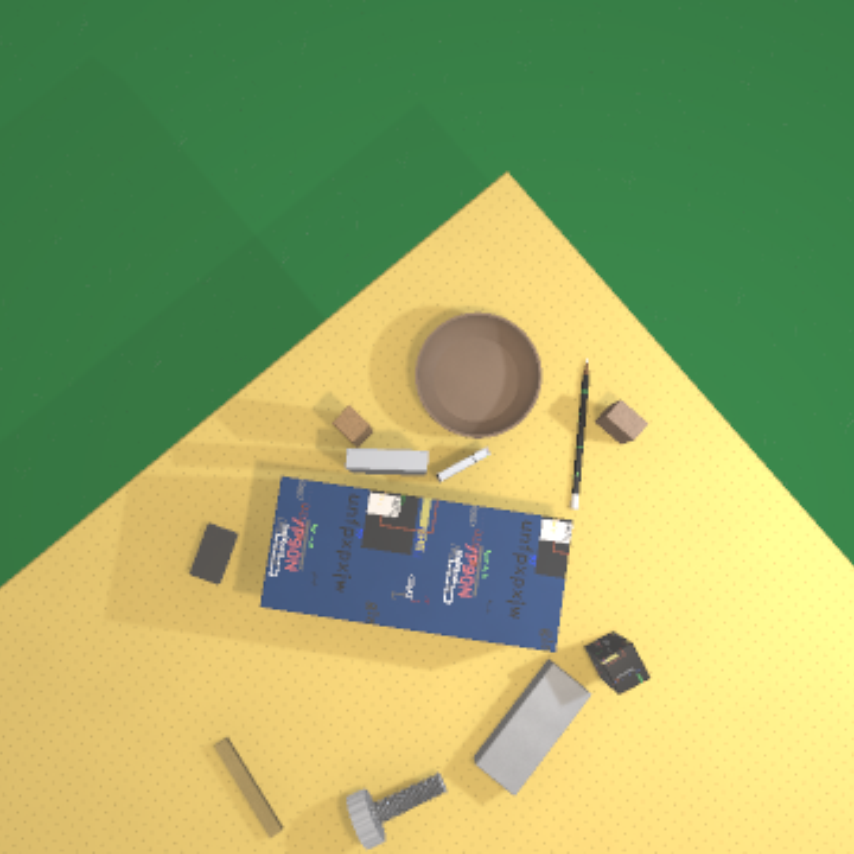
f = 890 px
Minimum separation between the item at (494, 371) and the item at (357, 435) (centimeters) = 5.1
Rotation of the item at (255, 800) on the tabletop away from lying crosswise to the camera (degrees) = 57
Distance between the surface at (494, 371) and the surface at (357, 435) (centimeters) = 16.0
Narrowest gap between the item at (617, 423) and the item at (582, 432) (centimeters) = 0.9
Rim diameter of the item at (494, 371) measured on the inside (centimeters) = 11.2
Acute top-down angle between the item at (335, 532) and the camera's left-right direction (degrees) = 9
